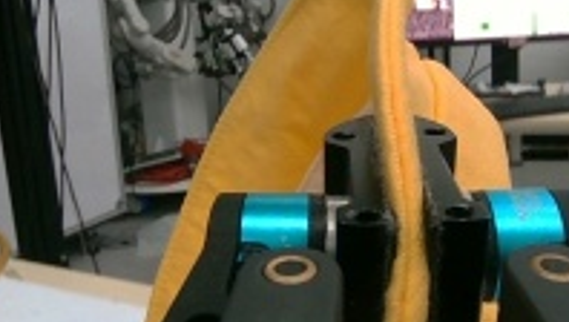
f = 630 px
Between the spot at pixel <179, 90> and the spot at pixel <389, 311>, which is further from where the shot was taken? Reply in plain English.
The more distant is the spot at pixel <179, 90>.

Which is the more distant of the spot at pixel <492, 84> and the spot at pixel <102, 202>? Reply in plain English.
the spot at pixel <102, 202>

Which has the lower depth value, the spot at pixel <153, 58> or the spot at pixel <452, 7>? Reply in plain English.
Going with the spot at pixel <452, 7>.

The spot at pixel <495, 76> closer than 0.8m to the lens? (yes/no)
No

